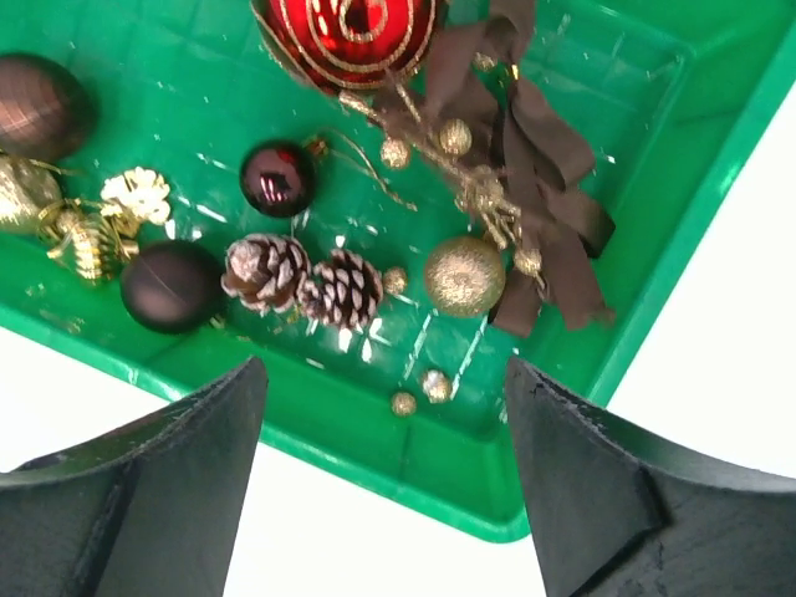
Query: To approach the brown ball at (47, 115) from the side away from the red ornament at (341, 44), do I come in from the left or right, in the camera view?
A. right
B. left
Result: B. left
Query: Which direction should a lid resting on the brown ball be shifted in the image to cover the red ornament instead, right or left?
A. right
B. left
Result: A. right
